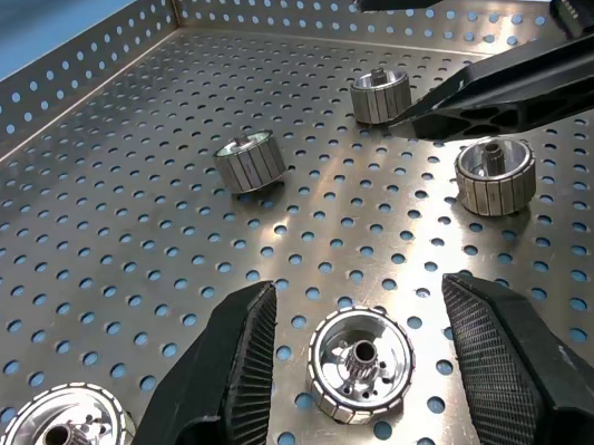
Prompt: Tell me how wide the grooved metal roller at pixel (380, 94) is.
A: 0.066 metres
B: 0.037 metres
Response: B

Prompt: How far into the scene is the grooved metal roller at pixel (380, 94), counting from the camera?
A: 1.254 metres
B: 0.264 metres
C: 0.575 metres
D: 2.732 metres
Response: B

